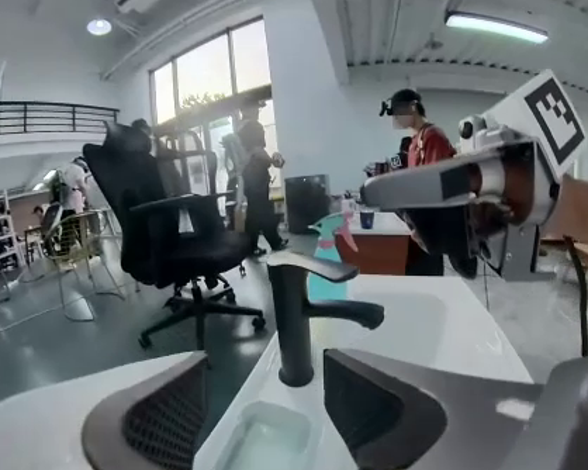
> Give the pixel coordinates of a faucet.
(293, 315)
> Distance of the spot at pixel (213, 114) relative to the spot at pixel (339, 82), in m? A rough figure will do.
About 2.5 meters
